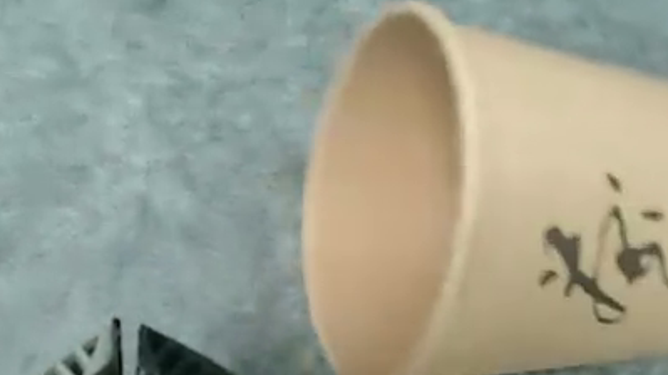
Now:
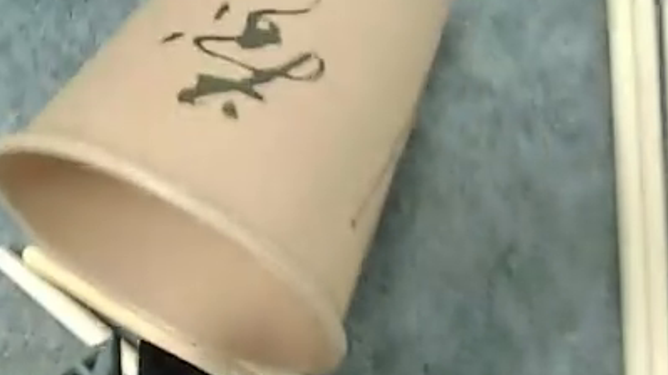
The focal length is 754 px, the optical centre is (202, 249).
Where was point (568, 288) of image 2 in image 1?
out of view
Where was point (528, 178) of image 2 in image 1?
out of view
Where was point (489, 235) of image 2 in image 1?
out of view
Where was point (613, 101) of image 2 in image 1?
out of view
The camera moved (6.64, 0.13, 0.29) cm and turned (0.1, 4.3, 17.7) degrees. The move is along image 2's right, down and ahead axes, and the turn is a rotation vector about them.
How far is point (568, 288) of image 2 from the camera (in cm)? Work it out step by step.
Match in image 1: out of view, so can't triangulate
Depth ≈ 18.9 cm
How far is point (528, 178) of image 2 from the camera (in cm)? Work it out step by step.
Match in image 1: out of view, so can't triangulate
Depth ≈ 19.2 cm
